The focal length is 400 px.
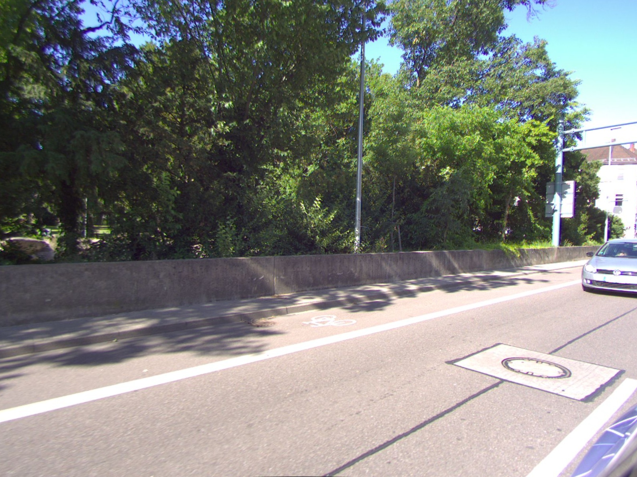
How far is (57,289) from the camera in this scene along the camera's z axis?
579 cm

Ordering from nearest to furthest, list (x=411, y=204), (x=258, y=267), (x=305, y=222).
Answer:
(x=258, y=267)
(x=305, y=222)
(x=411, y=204)

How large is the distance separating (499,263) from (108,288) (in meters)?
14.2

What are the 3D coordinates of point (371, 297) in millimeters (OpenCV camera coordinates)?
(1218, 1301, 9191)

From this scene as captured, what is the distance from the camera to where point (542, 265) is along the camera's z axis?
17.6 m

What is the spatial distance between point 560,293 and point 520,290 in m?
0.89

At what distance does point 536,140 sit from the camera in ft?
65.4

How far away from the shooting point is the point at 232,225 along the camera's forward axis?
9058 mm

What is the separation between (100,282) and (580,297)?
10.4 metres

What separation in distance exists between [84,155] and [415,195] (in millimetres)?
13984

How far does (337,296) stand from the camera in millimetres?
8662

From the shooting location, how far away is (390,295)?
31.6 feet

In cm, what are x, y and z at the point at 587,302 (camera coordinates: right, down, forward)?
(597, 137, 905)

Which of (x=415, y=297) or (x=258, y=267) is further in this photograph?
(x=415, y=297)

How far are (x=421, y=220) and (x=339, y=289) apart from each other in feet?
29.1

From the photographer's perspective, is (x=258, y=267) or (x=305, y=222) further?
(x=305, y=222)

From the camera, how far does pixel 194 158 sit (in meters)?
8.74

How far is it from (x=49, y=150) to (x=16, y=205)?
1.35 m

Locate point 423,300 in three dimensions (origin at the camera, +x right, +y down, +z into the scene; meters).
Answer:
(2.36, 1.34, 9.01)

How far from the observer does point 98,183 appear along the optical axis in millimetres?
7640

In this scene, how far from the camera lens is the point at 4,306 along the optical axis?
5342mm

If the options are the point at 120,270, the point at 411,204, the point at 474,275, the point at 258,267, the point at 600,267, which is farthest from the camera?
the point at 411,204

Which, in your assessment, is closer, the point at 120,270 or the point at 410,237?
the point at 120,270
